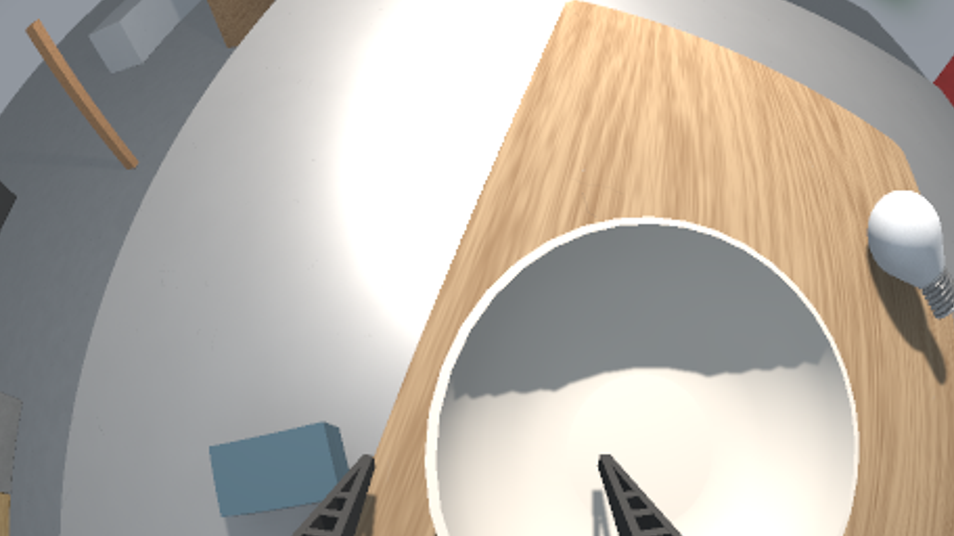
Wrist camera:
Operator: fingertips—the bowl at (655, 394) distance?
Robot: 7.2 centimetres
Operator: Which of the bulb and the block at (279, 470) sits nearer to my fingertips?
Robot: the block
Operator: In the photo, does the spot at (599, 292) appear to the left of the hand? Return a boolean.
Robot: false
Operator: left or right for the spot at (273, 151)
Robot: left
